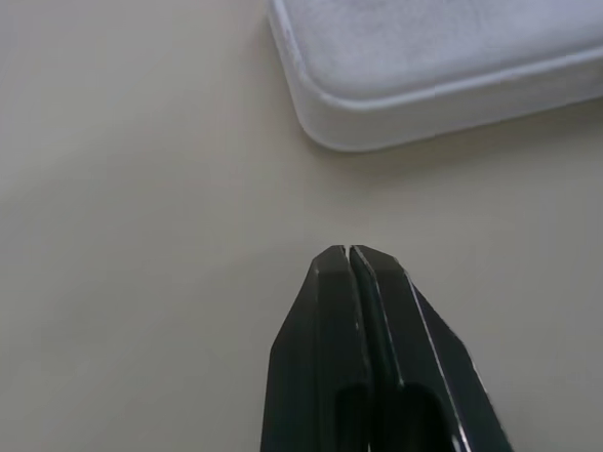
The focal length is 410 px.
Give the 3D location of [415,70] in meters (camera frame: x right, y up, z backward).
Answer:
(0.031, 0.042, -0.109)

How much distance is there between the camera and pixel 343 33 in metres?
0.117

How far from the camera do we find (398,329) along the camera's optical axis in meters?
0.063

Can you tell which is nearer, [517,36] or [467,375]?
[467,375]

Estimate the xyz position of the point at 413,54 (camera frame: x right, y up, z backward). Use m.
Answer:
(0.031, 0.047, -0.110)

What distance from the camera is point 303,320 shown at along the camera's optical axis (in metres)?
0.068

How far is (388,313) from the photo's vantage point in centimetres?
6.5

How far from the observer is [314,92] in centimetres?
11.4

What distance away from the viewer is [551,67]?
0.105 meters

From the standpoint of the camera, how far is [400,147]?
0.122 meters

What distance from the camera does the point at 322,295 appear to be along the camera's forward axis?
6.9 cm

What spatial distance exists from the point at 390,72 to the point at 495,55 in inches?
1.10

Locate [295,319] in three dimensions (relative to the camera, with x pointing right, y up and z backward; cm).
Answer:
(-0.1, -1.6, -6.9)

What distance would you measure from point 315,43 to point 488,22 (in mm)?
48

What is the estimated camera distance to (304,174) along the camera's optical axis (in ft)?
0.409

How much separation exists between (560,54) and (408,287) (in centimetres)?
8.2

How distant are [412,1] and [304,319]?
0.101 m

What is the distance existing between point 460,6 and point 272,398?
0.378ft
